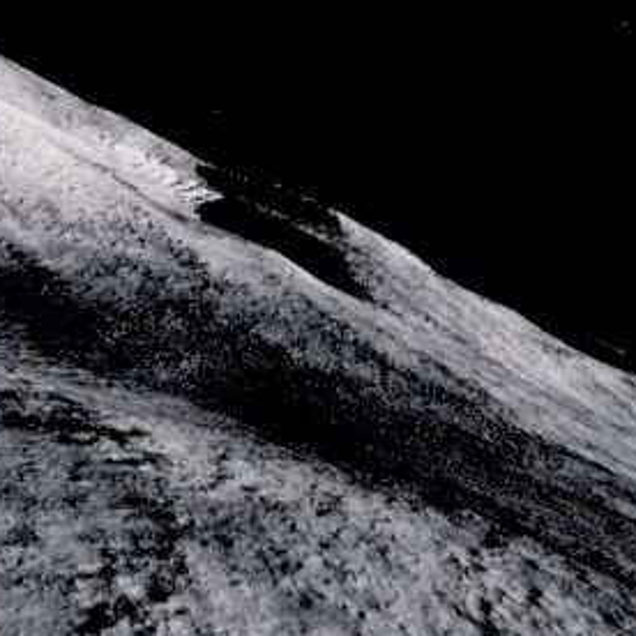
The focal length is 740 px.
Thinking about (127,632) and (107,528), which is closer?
(127,632)

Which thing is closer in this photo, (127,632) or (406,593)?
(127,632)

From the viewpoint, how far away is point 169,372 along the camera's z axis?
56173mm

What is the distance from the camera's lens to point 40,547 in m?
9.75

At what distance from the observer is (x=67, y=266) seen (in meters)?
83.1

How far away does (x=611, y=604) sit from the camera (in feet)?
63.6

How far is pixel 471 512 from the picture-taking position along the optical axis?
29670mm

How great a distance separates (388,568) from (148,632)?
8.21 metres

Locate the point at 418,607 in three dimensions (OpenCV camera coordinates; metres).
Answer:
(1.87, 5.46, 12.97)

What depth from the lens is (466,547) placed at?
21199 mm

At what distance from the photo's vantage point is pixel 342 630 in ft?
33.8

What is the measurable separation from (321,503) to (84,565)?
40.1 feet

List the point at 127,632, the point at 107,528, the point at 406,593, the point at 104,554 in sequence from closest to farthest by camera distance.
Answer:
1. the point at 127,632
2. the point at 104,554
3. the point at 107,528
4. the point at 406,593

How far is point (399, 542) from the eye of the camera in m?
18.7

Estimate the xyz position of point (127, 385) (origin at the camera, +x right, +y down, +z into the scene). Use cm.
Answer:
(-1122, 460, 4639)

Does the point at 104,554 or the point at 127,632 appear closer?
the point at 127,632

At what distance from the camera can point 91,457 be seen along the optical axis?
1690 centimetres

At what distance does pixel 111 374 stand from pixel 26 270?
1266 inches

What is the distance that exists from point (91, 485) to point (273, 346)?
6559 cm

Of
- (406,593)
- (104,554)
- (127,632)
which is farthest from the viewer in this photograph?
(406,593)

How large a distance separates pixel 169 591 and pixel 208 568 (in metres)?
1.62

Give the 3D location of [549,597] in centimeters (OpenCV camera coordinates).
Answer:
(607, 734, 1773)

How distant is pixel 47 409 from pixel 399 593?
13.6 metres
